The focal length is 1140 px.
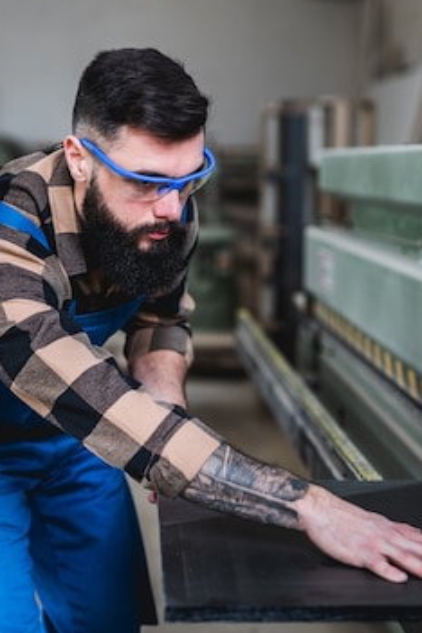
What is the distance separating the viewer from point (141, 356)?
7.79 ft

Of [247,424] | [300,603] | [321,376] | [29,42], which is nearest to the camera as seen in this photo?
[300,603]

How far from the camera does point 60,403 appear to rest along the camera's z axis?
1.73 meters

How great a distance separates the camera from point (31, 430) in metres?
2.09

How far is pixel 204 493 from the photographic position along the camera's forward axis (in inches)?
67.8

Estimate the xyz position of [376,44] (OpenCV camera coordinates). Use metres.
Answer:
(1.32, -2.17, 9.11)

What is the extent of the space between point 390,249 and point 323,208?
3569 millimetres

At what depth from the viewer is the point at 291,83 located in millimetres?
9802

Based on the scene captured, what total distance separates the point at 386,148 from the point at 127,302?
969 mm

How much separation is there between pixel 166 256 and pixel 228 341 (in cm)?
490

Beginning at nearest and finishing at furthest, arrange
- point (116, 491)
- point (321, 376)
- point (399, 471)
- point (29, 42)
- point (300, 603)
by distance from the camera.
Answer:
point (300, 603), point (116, 491), point (399, 471), point (321, 376), point (29, 42)

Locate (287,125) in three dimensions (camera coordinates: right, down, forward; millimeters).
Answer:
(442, -1104, 6594)

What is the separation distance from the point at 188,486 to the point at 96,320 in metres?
0.52

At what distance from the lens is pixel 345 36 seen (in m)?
9.79

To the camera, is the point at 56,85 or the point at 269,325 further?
the point at 56,85

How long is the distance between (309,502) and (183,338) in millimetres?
764

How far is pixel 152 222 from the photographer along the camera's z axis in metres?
1.85

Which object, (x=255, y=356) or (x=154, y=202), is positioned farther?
(x=255, y=356)

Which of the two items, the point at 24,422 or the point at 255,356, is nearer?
the point at 24,422

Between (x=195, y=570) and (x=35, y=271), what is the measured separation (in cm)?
53

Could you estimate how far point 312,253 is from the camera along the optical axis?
383cm

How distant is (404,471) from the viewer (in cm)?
272

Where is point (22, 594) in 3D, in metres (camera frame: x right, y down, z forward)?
(-0.32, 0.47, 1.95)
